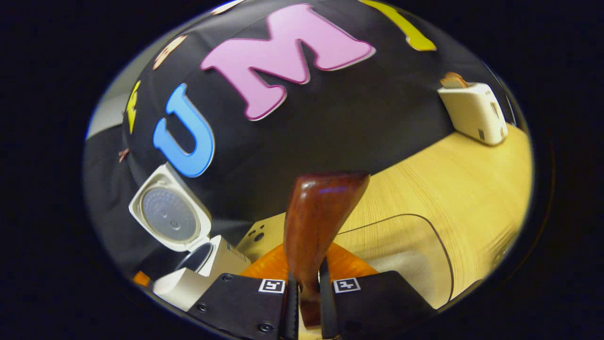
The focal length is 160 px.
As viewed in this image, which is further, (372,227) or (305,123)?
(305,123)

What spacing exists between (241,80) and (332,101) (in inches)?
8.87

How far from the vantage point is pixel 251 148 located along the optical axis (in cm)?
38.7

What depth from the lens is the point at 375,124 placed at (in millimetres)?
339

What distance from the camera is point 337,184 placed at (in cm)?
6.2

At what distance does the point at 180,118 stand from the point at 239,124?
224 mm

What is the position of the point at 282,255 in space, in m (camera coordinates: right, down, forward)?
(-0.017, 0.074, 0.105)

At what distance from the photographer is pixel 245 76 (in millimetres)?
266

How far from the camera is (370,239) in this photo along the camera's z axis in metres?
0.266

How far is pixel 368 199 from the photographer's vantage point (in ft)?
1.264

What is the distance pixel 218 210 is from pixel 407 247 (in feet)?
2.142

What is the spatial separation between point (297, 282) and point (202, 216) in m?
0.332

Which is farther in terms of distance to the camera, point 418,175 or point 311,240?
point 418,175

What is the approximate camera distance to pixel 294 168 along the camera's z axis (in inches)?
16.93

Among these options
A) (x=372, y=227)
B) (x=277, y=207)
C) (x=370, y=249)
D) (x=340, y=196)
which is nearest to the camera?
(x=340, y=196)

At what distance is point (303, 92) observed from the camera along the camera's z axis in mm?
296

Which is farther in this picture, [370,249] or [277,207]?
[277,207]

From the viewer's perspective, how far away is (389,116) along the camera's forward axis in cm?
32.1

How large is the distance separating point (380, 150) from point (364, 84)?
21.3cm

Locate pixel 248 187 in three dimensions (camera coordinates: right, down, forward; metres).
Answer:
(-0.181, 0.050, 0.477)

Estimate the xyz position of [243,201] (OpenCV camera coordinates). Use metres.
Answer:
(-0.223, 0.113, 0.520)

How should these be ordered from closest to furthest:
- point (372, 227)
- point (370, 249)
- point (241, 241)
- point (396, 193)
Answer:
point (370, 249) < point (372, 227) < point (396, 193) < point (241, 241)

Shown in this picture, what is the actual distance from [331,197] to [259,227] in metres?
0.656
